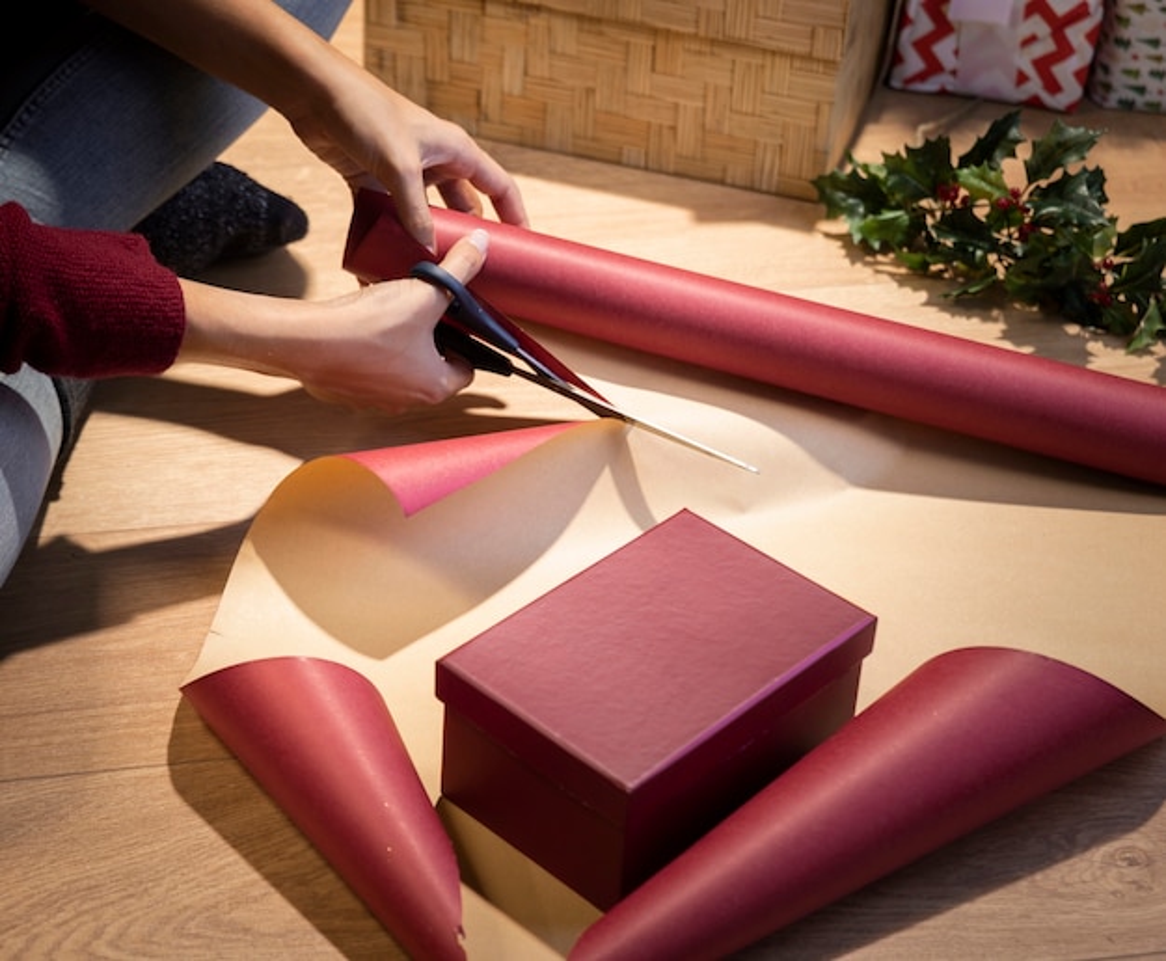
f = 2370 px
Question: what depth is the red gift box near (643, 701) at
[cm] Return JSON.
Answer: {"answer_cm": 95.1}

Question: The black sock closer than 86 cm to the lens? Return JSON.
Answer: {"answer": false}

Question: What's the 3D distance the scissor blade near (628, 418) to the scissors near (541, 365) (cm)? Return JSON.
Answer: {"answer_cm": 5.2}

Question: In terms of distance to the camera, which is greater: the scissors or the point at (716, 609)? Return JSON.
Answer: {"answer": "scissors"}

